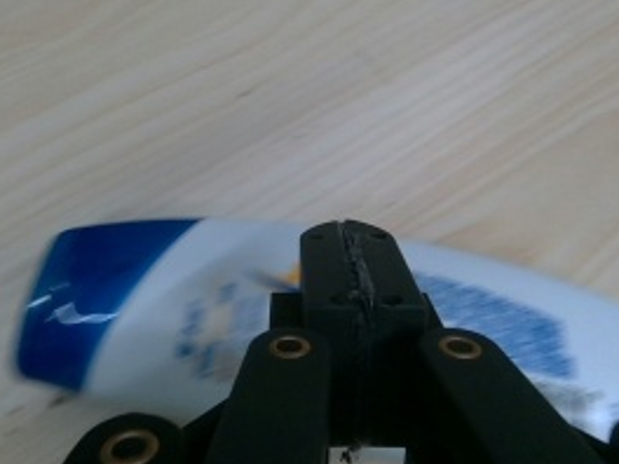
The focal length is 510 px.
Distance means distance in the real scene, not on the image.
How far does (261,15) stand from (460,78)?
0.266ft

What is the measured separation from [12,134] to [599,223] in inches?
8.18

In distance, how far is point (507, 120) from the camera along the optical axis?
190 mm

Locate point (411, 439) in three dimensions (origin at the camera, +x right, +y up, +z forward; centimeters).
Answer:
(1.5, -3.1, 7.7)

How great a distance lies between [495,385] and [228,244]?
0.092 meters

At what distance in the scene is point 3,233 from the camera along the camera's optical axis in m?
0.163

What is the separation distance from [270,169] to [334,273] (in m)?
0.096

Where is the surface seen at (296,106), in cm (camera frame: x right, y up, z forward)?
(-0.5, 4.6, 18.6)

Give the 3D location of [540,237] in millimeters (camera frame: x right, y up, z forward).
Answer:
(79, -2, 176)

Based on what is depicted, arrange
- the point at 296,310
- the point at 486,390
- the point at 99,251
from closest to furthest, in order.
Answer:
the point at 486,390 → the point at 296,310 → the point at 99,251

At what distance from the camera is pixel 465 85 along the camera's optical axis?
0.194 metres

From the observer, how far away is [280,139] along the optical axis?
7.11 inches

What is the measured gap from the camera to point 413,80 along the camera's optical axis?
19.3 cm

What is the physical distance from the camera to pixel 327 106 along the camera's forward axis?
7.34 inches

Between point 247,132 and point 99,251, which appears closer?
point 99,251

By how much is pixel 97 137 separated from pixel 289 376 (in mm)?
142

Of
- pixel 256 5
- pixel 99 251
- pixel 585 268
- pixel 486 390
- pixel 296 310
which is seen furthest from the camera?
pixel 256 5

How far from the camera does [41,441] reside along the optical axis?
14.4 centimetres

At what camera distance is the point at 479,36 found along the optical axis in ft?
0.662

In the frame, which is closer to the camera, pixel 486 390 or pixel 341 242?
pixel 486 390

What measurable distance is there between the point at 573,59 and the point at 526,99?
0.029m

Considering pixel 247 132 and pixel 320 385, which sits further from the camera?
pixel 247 132

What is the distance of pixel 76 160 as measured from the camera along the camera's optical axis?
0.567 feet
